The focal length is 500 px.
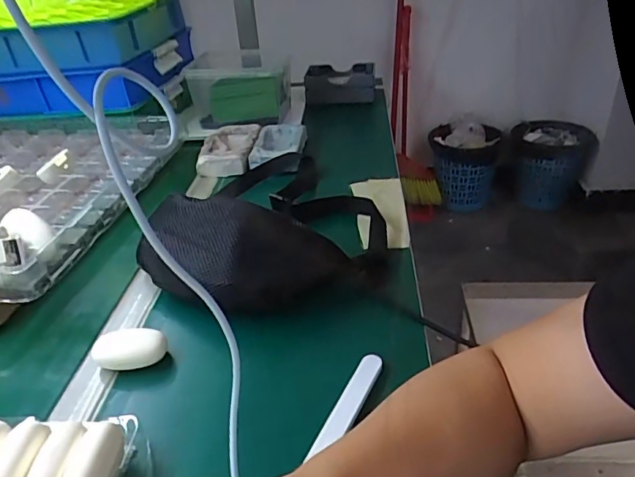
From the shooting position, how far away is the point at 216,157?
0.81 m

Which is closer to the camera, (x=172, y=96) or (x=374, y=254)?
(x=374, y=254)

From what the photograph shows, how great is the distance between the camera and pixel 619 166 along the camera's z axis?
5.236ft

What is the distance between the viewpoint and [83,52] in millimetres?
804

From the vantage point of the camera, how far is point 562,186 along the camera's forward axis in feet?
5.47

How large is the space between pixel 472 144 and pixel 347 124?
2.481ft

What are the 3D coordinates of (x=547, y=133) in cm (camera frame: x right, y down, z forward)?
(78.2, -35.7, 169.8)

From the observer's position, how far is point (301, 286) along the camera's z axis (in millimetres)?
524

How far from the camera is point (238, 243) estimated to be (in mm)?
525

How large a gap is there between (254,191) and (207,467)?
0.45m

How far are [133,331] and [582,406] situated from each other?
1.279 ft

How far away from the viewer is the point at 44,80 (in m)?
0.83

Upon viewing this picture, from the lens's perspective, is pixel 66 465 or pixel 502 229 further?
pixel 502 229

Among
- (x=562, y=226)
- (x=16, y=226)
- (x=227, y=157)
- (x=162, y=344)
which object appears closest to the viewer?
(x=162, y=344)

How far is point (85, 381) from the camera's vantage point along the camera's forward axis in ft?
1.55

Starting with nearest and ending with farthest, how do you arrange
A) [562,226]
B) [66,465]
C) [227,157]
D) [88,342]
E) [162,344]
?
1. [66,465]
2. [162,344]
3. [88,342]
4. [227,157]
5. [562,226]

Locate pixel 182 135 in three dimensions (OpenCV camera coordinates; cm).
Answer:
(-23.8, -18.1, 87.9)

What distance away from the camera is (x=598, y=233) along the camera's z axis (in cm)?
166.3

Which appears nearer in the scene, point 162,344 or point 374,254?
point 162,344

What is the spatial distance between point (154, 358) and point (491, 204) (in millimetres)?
1506

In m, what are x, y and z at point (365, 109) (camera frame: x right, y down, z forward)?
(0.106, -0.286, 1.108)

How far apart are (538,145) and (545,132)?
81 millimetres

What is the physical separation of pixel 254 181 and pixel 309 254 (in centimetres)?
28.5
